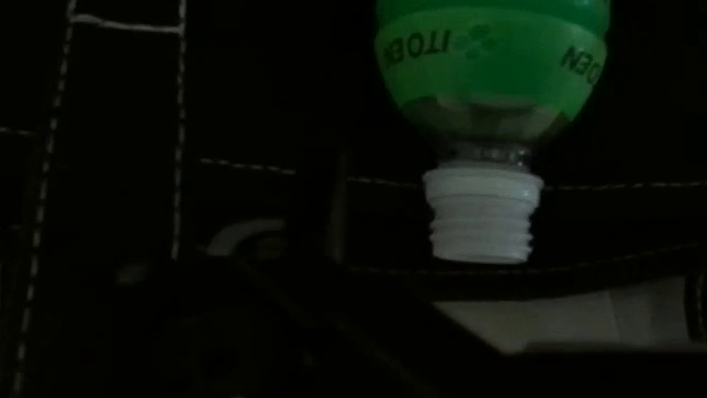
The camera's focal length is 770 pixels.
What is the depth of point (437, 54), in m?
0.182
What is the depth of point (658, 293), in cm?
27.1
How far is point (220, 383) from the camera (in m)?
0.115
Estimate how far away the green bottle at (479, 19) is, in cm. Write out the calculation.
True size ~ 5.8 cm
Opposite edges: (375, 16), (610, 24)
Apparent size = sqrt((610 - 375)**2 + (24 - 16)**2) = 235 px
Depth = focal length * true size / apparent size = 770 * 5.8 / 235 = 19.0 cm
